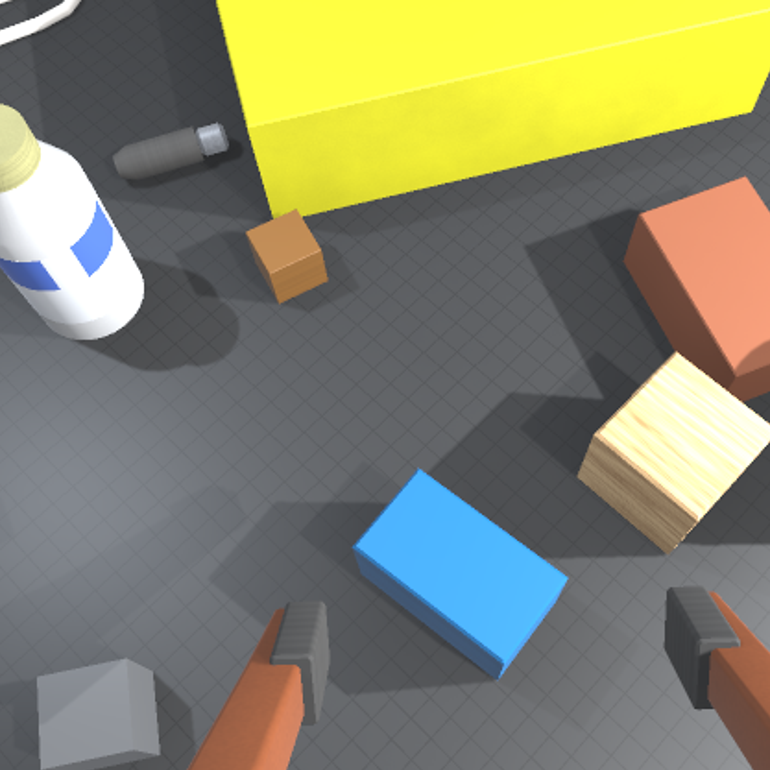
How far above or below the gripper's pointing line does the block near (96, 717) sit in the in-hand camera?
Answer: 10.9cm down
How far above or below the gripper's pointing line does the plug near (168, 152) sit in the in-hand camera?
Answer: 8.2cm up
How far above or below the gripper's pointing line does pixel (10, 311) sit in the in-hand camera?
Answer: 1.1cm up
How far above or below the gripper's pointing line does the block near (732, 290) sit in the in-hand camera?
Answer: 2.7cm up
How far above or below the gripper's pointing line does the cube near (287, 255) sit in the in-hand camera?
Answer: 3.8cm up
